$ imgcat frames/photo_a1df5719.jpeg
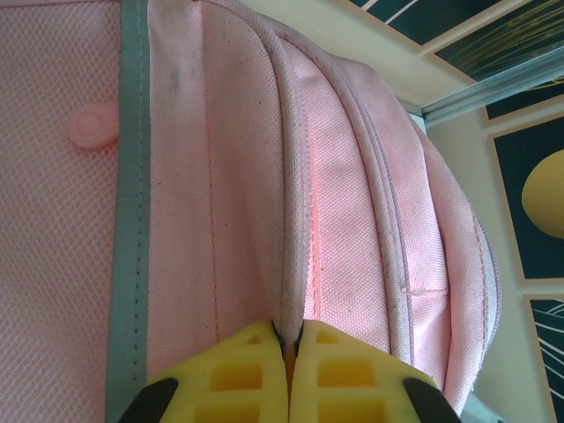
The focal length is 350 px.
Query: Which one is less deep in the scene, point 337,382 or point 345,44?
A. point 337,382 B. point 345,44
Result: A.
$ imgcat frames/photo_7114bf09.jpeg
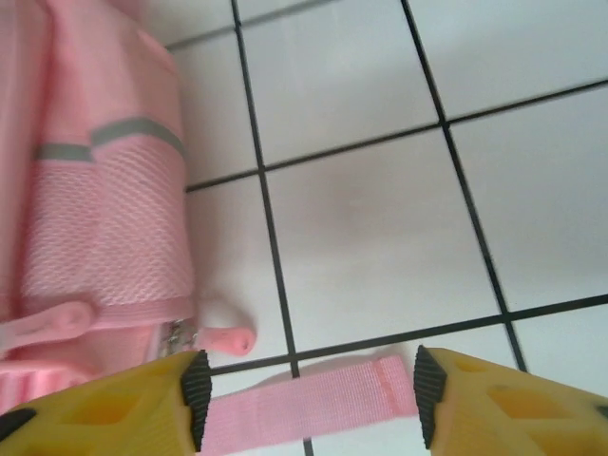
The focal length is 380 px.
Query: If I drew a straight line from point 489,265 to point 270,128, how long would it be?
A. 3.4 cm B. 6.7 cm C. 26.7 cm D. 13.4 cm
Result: D.
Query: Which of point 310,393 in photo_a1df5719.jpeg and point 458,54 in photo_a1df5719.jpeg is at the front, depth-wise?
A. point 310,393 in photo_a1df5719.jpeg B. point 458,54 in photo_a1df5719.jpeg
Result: A.
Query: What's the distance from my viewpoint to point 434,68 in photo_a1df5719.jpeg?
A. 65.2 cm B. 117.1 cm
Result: A.
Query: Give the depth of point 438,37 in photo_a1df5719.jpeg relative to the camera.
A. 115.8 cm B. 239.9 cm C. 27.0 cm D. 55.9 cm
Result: D.
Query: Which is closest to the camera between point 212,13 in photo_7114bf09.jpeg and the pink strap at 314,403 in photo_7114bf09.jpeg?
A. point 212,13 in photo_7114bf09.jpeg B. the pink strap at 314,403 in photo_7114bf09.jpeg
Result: B.
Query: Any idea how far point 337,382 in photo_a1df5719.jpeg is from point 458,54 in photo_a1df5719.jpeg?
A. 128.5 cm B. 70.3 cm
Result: B.
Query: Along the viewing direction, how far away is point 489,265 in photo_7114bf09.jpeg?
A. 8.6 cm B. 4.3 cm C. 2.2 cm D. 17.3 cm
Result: D.
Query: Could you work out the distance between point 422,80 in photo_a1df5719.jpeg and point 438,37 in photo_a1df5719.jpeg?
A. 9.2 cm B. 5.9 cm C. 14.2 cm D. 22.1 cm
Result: C.
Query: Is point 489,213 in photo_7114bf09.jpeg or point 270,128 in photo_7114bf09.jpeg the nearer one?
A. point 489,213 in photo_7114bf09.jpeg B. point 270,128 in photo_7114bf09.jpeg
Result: A.
